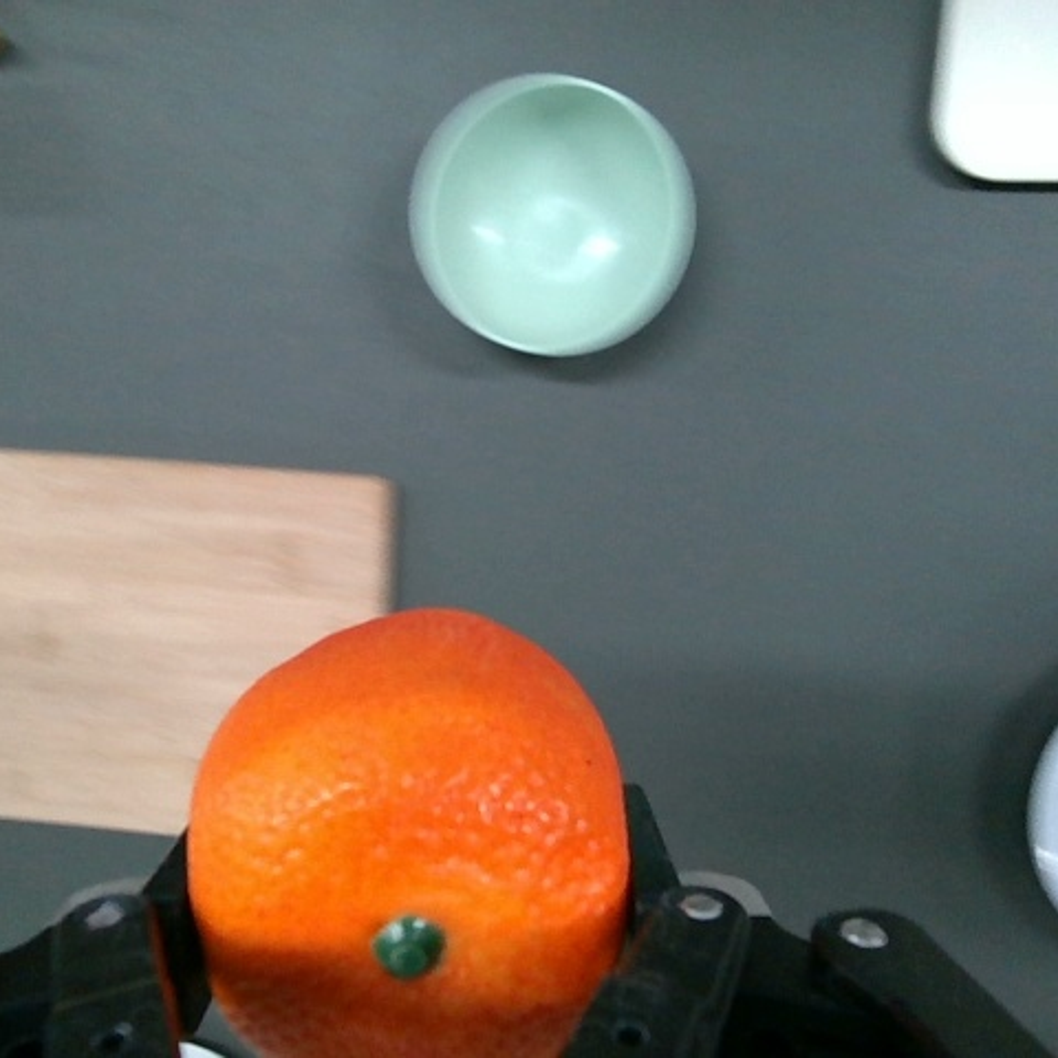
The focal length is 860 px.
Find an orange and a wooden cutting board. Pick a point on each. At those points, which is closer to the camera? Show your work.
Orange: at (411, 832), depth ≈ 10.9 cm
Wooden cutting board: at (76, 611), depth ≈ 52.8 cm
Comparison: 10.9 < 52.8
Closer: orange
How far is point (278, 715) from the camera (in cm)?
11.9
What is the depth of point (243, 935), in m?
0.112
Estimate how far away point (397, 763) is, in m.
0.112
